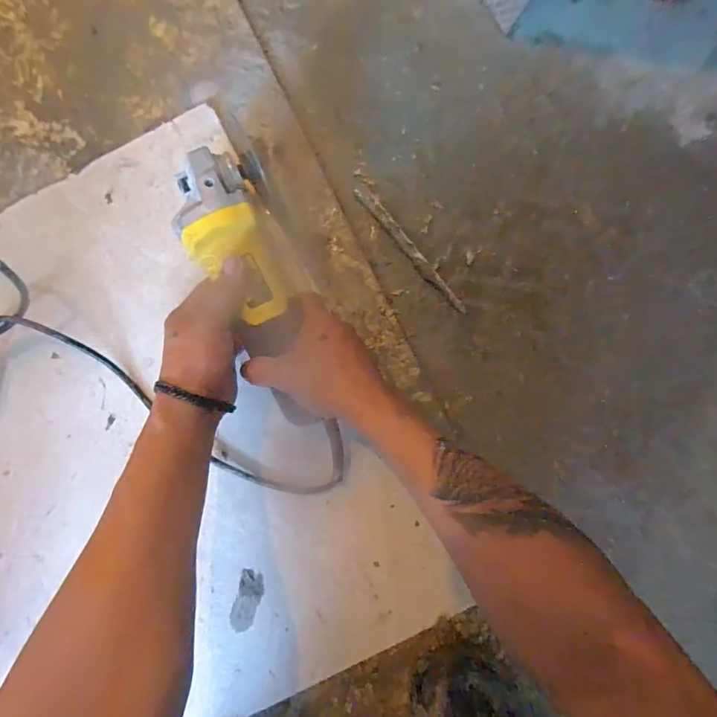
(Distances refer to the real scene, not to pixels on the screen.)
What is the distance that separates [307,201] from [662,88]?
399 mm

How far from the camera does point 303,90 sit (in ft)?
1.578

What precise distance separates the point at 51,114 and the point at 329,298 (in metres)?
0.370

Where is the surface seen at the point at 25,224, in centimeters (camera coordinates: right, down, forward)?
(-35.7, -14.4, 46.0)

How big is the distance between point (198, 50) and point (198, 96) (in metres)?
0.051

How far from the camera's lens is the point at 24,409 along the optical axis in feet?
1.496

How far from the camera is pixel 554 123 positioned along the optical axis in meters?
0.467

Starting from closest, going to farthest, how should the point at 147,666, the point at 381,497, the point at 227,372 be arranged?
the point at 147,666, the point at 227,372, the point at 381,497

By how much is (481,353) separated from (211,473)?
315 mm

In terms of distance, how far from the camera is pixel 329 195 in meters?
0.464

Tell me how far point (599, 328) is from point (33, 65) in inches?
26.99

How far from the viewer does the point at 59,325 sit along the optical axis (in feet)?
1.488

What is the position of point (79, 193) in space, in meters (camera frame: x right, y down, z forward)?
(-0.297, -0.175, 0.456)

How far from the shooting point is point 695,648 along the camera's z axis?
455mm

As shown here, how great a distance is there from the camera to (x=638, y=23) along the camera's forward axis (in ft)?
1.529

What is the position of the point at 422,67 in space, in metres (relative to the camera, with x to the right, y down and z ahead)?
(0.071, -0.321, 0.473)

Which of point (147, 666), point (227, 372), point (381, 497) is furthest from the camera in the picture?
point (381, 497)

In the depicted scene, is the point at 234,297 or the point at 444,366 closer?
the point at 234,297

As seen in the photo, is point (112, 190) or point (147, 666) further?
point (112, 190)

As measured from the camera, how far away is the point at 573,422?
0.469m

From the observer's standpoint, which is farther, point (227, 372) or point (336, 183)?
point (336, 183)

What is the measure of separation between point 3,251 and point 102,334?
5.56 inches

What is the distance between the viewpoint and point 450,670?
0.421 meters
